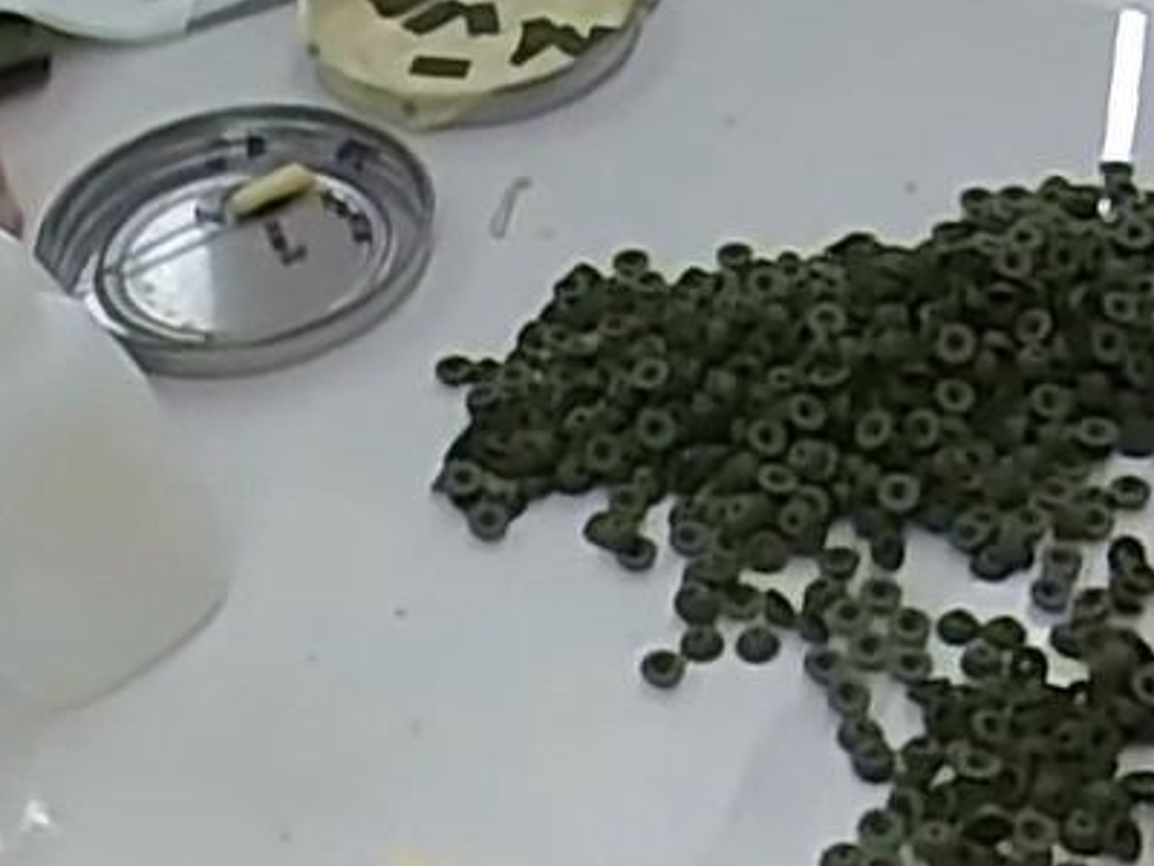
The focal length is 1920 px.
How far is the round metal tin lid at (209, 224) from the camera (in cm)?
40.1
